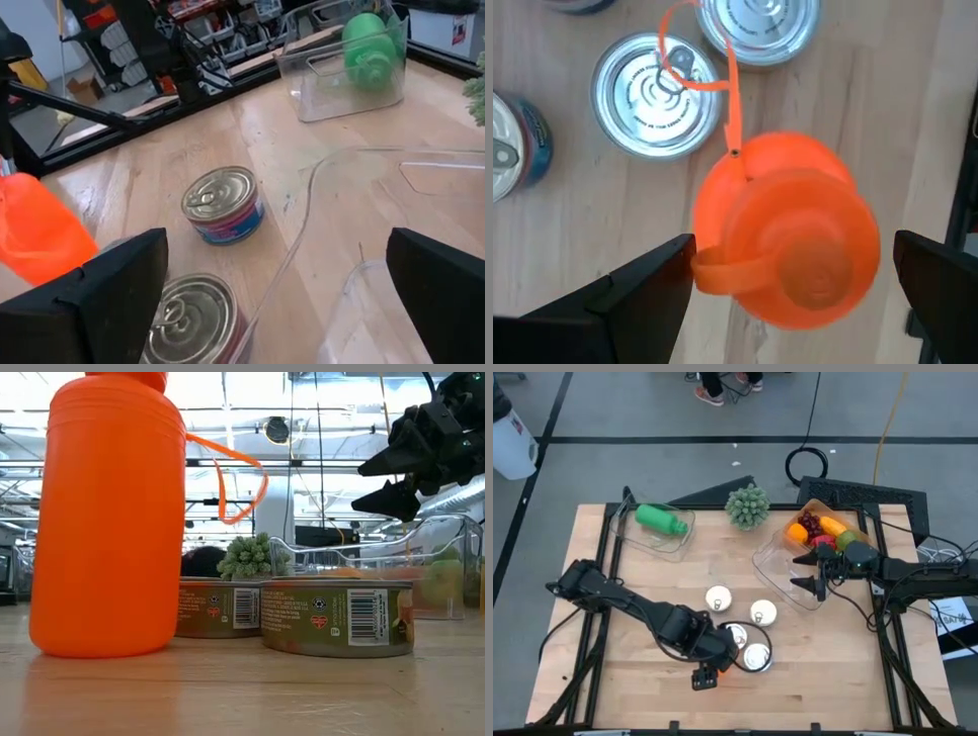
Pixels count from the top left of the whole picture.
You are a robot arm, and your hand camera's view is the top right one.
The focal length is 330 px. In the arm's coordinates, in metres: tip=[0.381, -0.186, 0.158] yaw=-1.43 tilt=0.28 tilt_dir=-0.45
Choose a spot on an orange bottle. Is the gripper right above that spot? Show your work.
Orange bottle: at (785, 241)
Going straight down, the gripper lands at: (793, 241)
Error right in the picture ≈ -0.009 m
Error up in the picture ≈ 0.008 m
Picture right, in the arm's axes = (cos(yaw), sin(yaw)) = (cos(-1.43), sin(-1.43)) = (0.140, -0.990)
Picture up, in the arm's axes = (-sin(yaw), cos(yaw)) = (0.990, 0.140)
Move = error right * picture right + error up * picture up = -0.009 * (0.140, -0.990) + 0.008 * (0.990, 0.140) = (0.007, 0.010) m
Target = tip + move = (0.381, -0.186) + (0.007, 0.010) = (0.388, -0.176) m
Distance to move = sqrt(0.007^2 + 0.010^2) = 0.012 m
Lined up (within 0.02 m)? 0.012 < 0.02, so yes
